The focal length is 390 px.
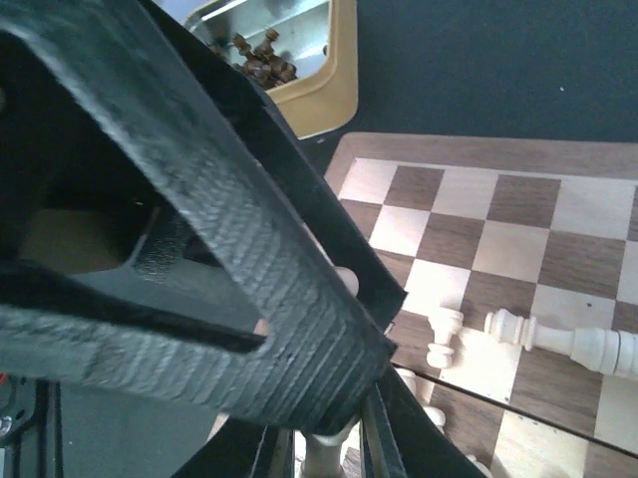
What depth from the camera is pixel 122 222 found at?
10.6 cm

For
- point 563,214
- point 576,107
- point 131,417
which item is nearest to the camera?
point 563,214

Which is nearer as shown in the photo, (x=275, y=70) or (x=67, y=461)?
(x=67, y=461)

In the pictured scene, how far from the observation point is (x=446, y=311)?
18.3 cm

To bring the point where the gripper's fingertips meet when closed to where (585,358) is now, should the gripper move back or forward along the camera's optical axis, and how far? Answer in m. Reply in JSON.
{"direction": "forward", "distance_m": 0.057}

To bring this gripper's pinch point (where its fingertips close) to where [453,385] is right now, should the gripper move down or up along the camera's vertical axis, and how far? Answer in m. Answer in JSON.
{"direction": "down", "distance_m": 0.035}

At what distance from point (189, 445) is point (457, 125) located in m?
0.283

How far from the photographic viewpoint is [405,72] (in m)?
0.320

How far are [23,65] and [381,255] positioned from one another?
19.6 cm

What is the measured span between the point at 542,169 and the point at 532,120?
0.060 meters

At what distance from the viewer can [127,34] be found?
45 millimetres

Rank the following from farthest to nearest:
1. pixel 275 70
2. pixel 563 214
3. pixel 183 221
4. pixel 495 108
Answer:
pixel 275 70 > pixel 495 108 > pixel 563 214 > pixel 183 221

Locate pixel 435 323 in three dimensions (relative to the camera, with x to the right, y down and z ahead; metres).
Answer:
(0.057, 0.040, 0.185)

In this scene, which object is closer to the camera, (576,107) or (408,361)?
(408,361)

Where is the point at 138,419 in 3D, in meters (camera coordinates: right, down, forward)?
(-0.130, 0.132, 0.284)

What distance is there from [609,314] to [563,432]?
5.4 centimetres

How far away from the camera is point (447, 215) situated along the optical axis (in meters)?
0.221

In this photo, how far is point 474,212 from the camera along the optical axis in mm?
214

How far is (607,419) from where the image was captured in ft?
0.496

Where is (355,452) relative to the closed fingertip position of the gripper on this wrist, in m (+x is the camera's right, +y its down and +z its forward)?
(0.017, 0.070, 0.092)

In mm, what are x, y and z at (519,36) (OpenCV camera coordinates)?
(151, -151, 285)

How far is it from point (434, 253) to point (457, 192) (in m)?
0.040

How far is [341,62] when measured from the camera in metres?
0.302

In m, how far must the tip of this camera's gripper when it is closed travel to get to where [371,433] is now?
0.026

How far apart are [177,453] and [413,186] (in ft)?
0.758

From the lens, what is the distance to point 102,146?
0.094 metres

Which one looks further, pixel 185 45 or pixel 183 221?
pixel 183 221
